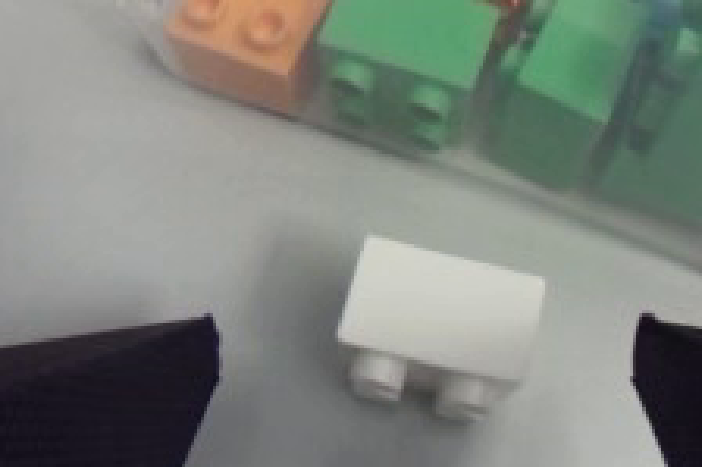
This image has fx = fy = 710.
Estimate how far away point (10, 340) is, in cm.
13.4
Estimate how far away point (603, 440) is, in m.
0.136
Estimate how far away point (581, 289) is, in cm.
15.1
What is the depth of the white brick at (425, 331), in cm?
11.5
